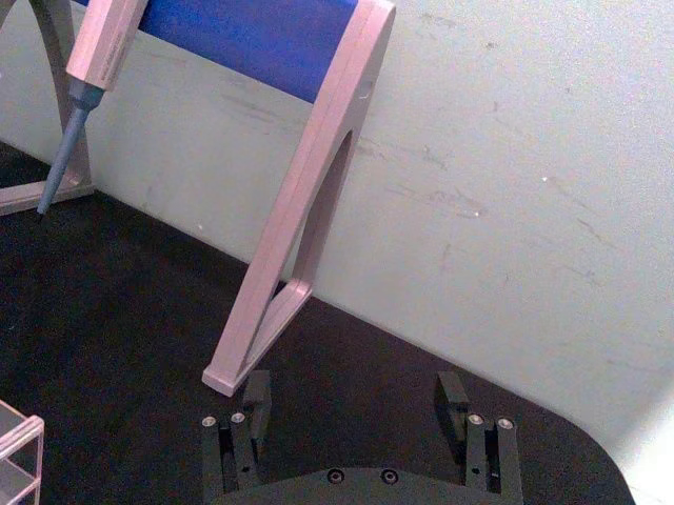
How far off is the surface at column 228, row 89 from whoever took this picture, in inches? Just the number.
16.1

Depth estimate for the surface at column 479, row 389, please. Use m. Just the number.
0.410

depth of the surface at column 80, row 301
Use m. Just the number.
0.325

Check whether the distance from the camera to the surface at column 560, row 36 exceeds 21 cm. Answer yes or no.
Yes

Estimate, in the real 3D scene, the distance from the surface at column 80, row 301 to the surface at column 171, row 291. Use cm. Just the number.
7.2

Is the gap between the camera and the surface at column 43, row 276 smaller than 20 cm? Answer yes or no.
No

